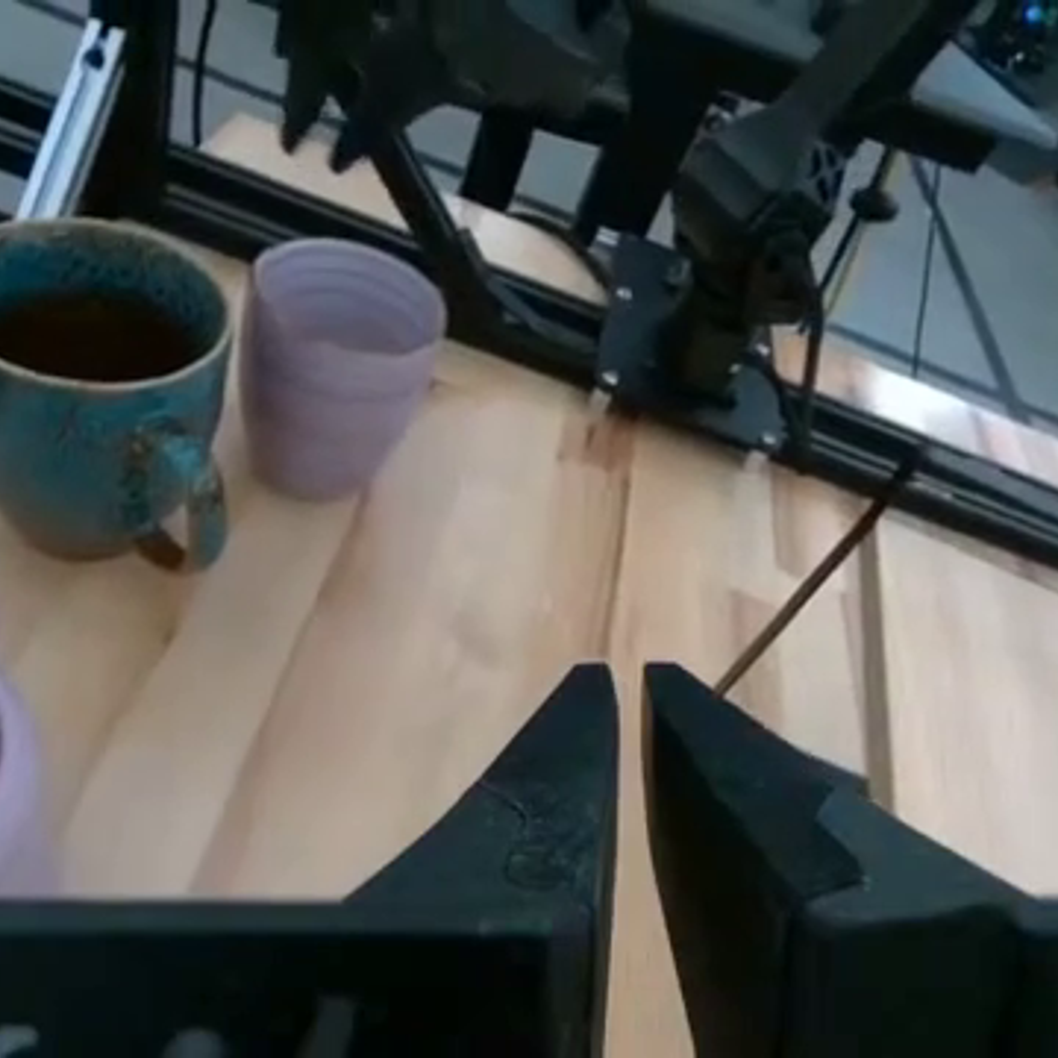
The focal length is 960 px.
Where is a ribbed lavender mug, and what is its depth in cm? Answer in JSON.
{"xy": [348, 312], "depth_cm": 43.1}
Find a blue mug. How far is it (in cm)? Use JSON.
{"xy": [86, 318], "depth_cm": 38.1}
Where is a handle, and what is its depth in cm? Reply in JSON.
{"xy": [171, 454], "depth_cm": 32.1}
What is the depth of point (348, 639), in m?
0.41
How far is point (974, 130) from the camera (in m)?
0.90
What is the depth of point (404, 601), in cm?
44.1
